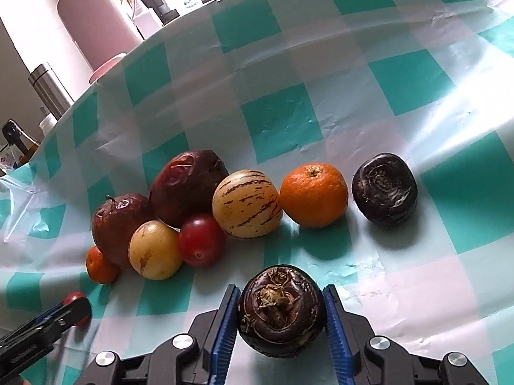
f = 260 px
Sorting items by how far they are from the camera, farthest first, does the tangerine located at [313, 193] come after the dark purple-brown fruit located at [281, 314]? no
If the two objects were slid sideways until they lined up along the camera's line of sight, which would block the other from view, the dark purple-brown fruit located at [281, 314] or the round melon? the dark purple-brown fruit
